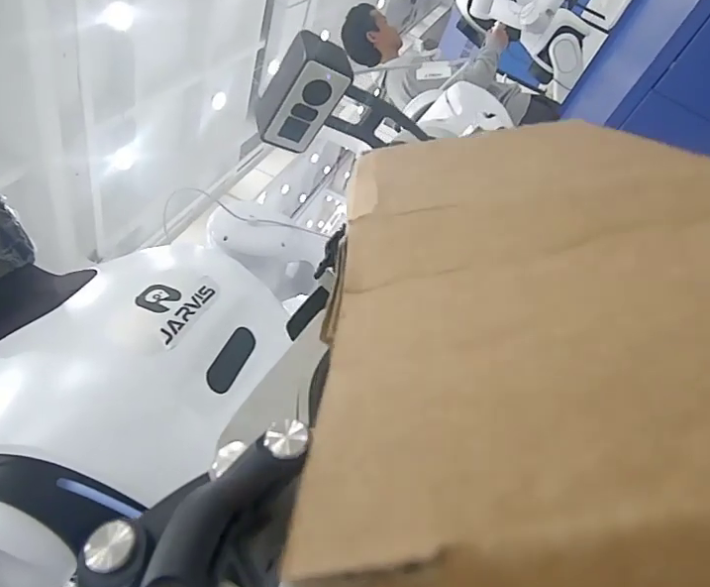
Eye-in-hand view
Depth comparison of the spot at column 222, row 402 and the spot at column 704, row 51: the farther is the spot at column 704, row 51.
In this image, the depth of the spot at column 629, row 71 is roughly 97.1cm.
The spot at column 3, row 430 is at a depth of 32.1cm.
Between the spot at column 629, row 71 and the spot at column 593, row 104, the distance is 11.5cm.
